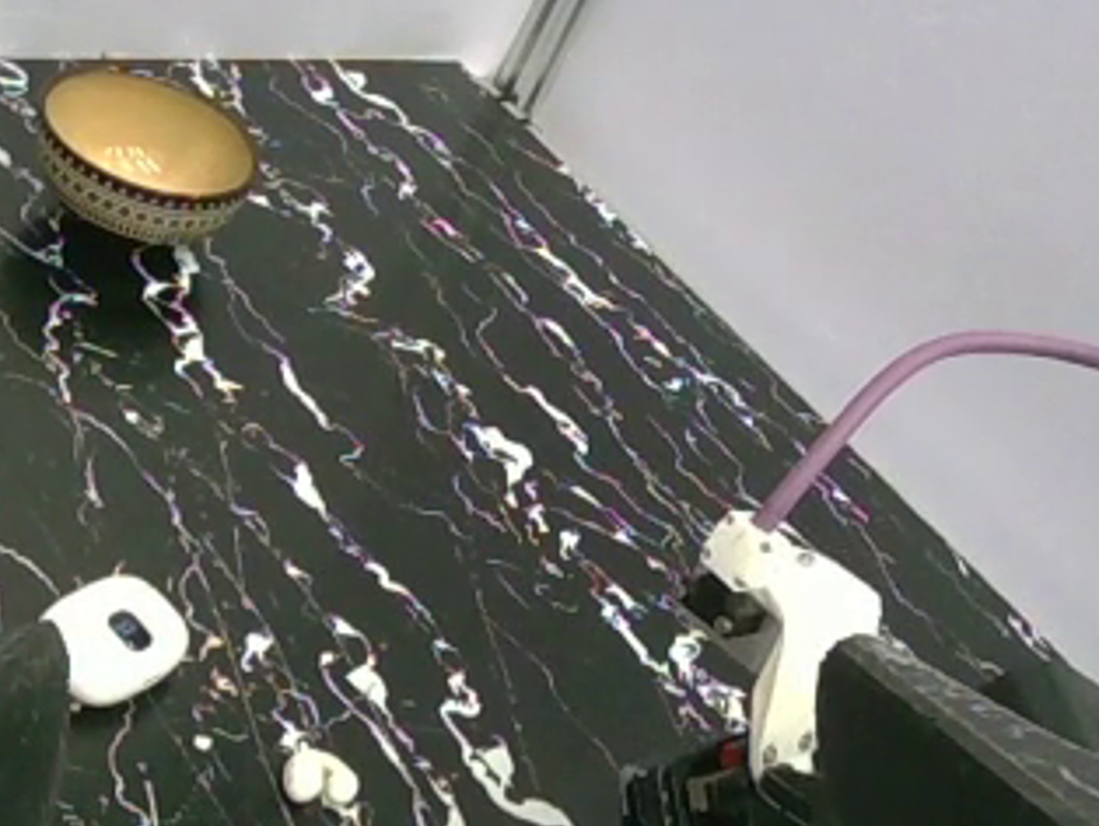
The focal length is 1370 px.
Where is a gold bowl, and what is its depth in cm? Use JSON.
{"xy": [152, 162], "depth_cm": 69.3}
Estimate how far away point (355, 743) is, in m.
0.54
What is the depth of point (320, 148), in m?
0.85
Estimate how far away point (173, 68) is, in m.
0.85
